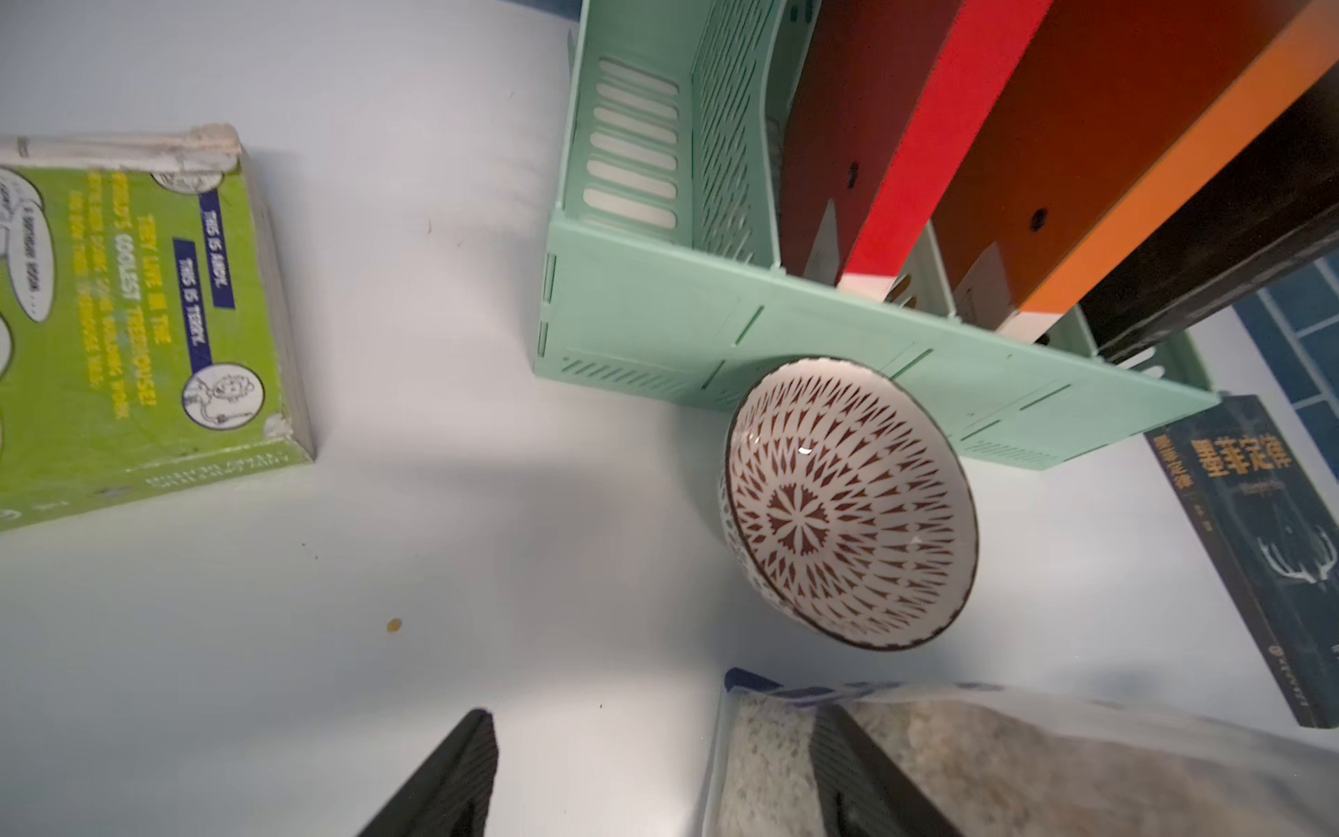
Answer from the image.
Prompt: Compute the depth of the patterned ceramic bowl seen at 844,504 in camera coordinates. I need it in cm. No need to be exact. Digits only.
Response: 23

